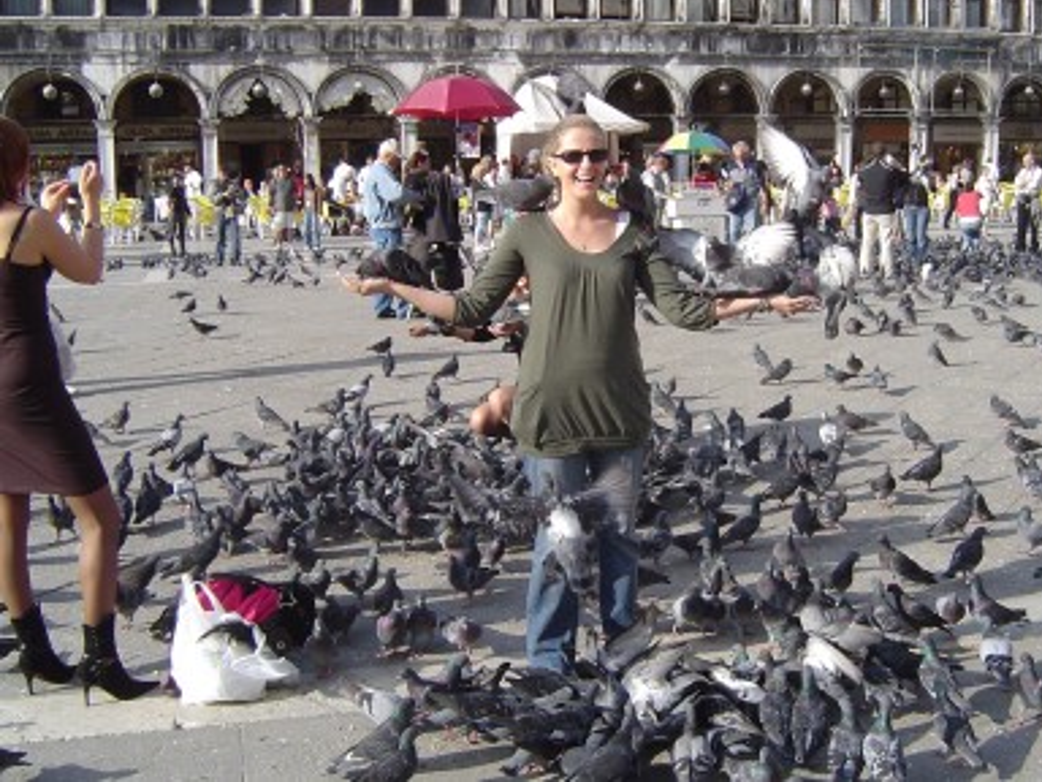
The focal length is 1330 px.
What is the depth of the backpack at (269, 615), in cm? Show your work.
Edge pixels: (210, 573), (303, 648)
Actual span ≈ 38.2 cm
Apparent span = √((303 − 210)² + (648 − 573)²) = 119 px
Distance from the camera = focal length × actual span ÷ apparent span = 1330 × 38.2 ÷ 119 = 426.9 cm
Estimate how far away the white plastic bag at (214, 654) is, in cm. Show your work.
Edge pixels: (182, 576), (247, 702)
Actual span ≈ 42.8 cm
Apparent span = √((247 − 182)² + (702 − 576)²) = 142 px
Distance from the camera = focal length × actual span ÷ apparent span = 1330 × 42.8 ÷ 142 = 400.9 cm
